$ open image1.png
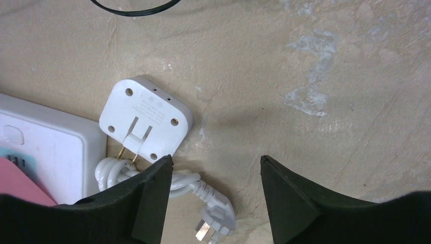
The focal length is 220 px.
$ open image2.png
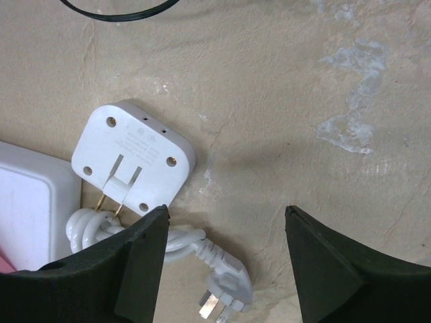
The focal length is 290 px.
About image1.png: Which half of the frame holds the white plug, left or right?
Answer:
left
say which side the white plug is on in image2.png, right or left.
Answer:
left
